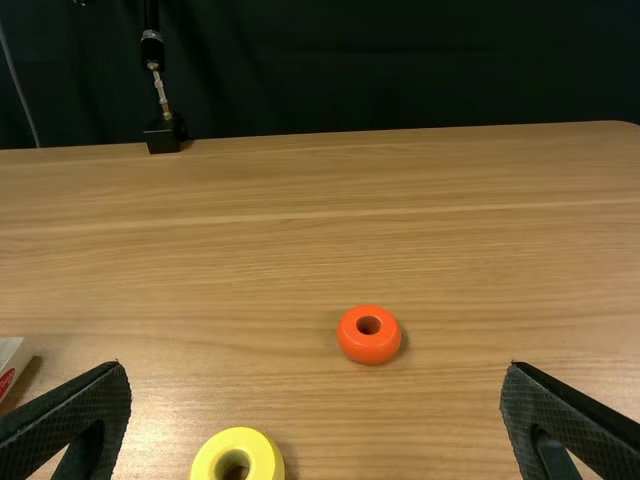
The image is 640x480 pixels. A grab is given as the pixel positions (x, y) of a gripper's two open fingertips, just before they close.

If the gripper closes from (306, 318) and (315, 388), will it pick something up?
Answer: No

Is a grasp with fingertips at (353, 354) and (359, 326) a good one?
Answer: No

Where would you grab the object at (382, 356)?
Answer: [[323, 337], [414, 345]]

